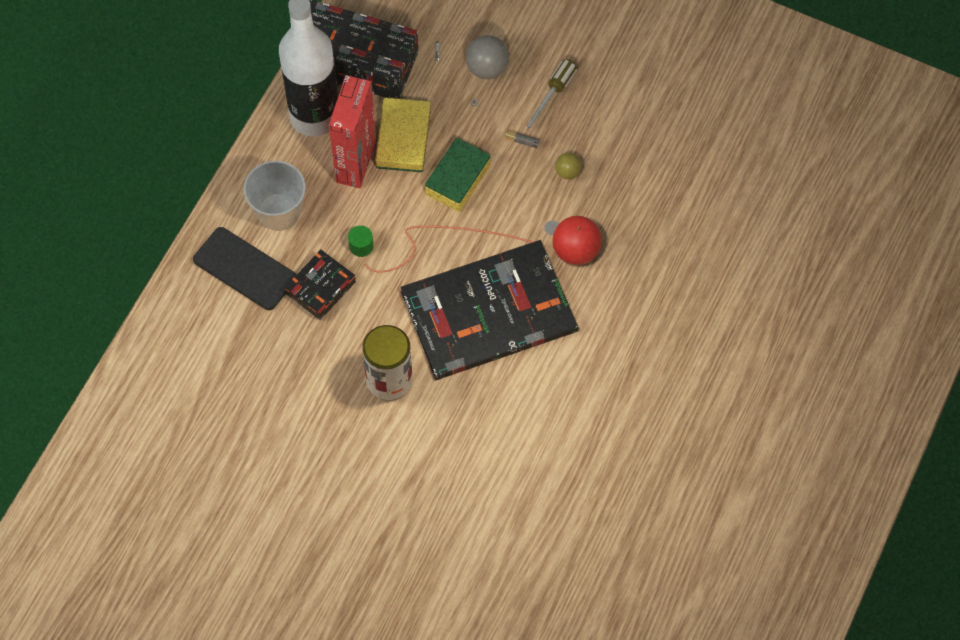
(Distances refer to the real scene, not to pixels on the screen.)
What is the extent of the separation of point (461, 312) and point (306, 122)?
1.238 ft

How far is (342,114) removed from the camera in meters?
2.815

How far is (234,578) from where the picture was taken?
2720 millimetres

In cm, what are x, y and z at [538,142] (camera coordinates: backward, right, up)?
(-298.3, 8.7, 26.5)

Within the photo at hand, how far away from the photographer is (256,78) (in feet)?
12.494

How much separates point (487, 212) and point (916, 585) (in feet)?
3.480

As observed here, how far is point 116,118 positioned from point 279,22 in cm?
36.7

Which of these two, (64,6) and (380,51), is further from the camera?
(64,6)

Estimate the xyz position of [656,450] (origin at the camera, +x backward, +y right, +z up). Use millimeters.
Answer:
(-2799, 247, -183)

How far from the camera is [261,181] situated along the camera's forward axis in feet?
9.572

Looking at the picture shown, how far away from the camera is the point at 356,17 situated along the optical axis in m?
3.008

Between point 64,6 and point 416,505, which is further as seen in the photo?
point 64,6

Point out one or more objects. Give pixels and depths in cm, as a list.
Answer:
- book (488, 309): 286.6 cm
- can (387, 362): 271.8 cm

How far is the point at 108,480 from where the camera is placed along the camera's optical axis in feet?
9.108

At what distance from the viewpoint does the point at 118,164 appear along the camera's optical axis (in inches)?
146.89

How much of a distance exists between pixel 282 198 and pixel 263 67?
92.6cm

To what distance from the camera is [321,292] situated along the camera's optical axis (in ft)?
9.399

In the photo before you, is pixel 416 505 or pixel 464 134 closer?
pixel 416 505
